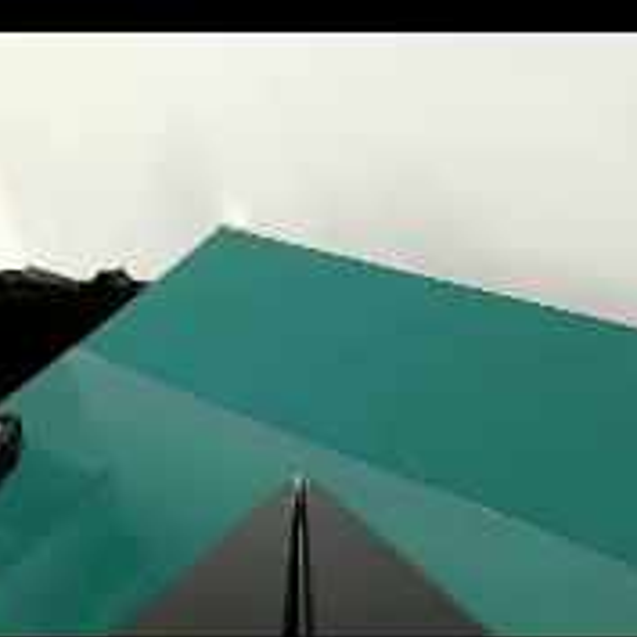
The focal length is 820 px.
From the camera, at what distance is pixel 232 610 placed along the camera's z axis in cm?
10.6

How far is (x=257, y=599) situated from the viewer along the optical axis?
0.361 feet

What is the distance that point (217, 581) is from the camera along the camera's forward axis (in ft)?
0.372

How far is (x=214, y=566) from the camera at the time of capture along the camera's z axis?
0.121 m

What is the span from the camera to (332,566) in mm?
125

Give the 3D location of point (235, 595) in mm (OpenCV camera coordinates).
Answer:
(-11, 38, 111)

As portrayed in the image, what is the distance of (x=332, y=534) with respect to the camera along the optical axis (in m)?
0.137

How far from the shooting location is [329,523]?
142 millimetres

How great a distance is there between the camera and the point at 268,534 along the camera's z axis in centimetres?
13.3

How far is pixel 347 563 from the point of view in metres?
0.125
